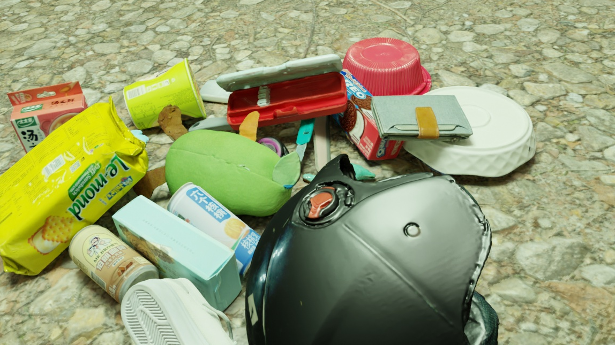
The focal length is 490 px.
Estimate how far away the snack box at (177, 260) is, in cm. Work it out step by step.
Edges: (114, 214), (241, 290)
True size ~ 18.5 cm
Size in pixels = sqrt((241 - 114)**2 + (290 - 214)**2) = 148 px
Depth = focal length * true size / size in pixels = 490 * 18.5 / 148 = 61.2 cm
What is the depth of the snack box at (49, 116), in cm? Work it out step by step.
Edges: (12, 125), (82, 91)
True size ~ 12.8 cm
Size in pixels = sqrt((82 - 12)**2 + (125 - 91)**2) = 78 px
Depth = focal length * true size / size in pixels = 490 * 12.8 / 78 = 80.4 cm
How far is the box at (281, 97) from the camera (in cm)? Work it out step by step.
Edges: (228, 102), (345, 82)
True size ~ 19.0 cm
Size in pixels = sqrt((345 - 228)**2 + (102 - 82)**2) = 119 px
Depth = focal length * true size / size in pixels = 490 * 19.0 / 119 = 78.2 cm
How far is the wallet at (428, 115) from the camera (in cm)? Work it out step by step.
Edges: (373, 117), (467, 117)
True size ~ 13.9 cm
Size in pixels = 467 - 373 = 94 px
Depth = focal length * true size / size in pixels = 490 * 13.9 / 94 = 72.5 cm
